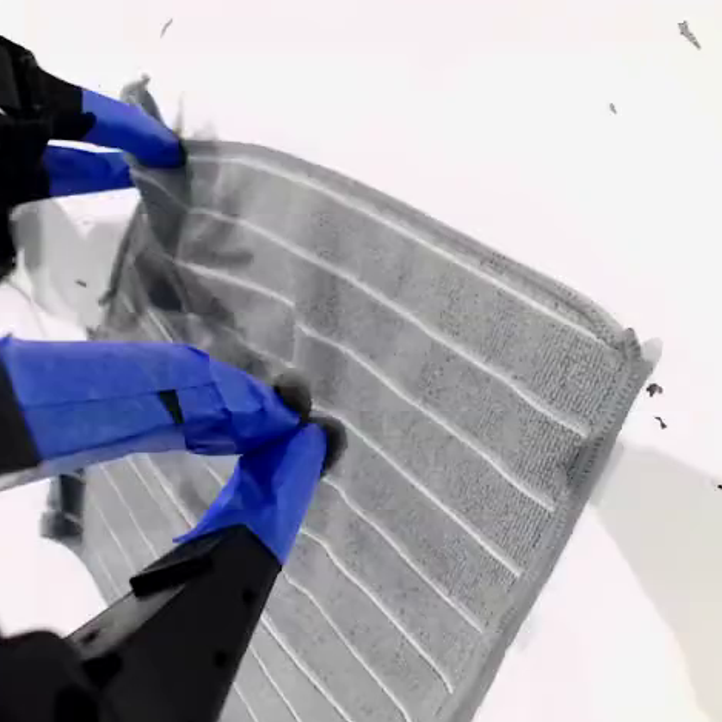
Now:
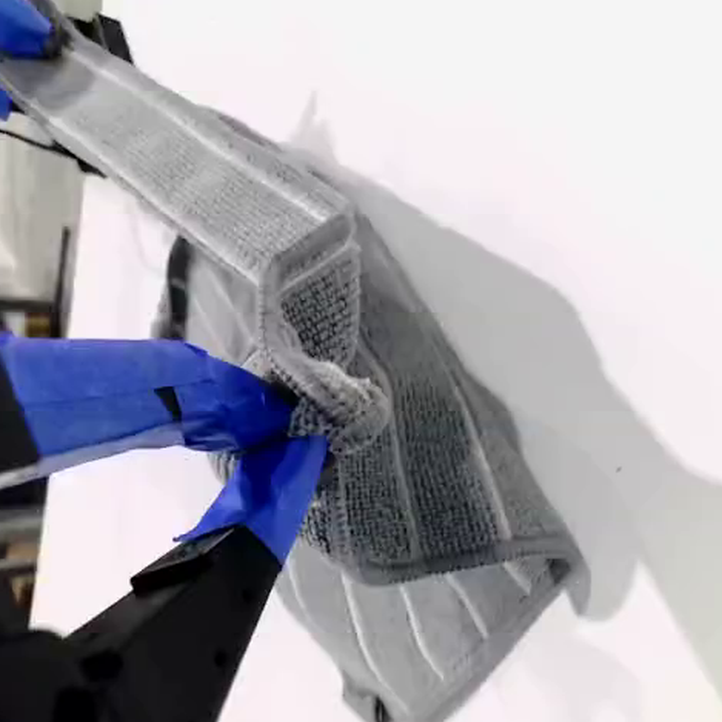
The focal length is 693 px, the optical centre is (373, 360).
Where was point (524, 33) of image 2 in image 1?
[391, 165]
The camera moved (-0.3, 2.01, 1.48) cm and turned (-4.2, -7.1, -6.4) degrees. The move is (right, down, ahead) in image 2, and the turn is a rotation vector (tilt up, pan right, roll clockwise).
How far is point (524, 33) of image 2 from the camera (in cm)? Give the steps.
Same point in image 1: (391, 165)
Lens distortion: small
Without the rotation = (391, 165) rotated by (4.2, 7.1, 6.4) degrees = (504, 114)
Shift in y = 114 − 33 = 81 px
Pixels from centre = 114 − 360 = -246 px
Depth = (focal length × move down − pixels from centre × move ahead) ÷ shift = (693 × 2.01 − (-246) × 1.48) ÷ 81 = (1392.93 − (-364.08)) ÷ 81 = 1757.01 ÷ 81 = 21.7 cm
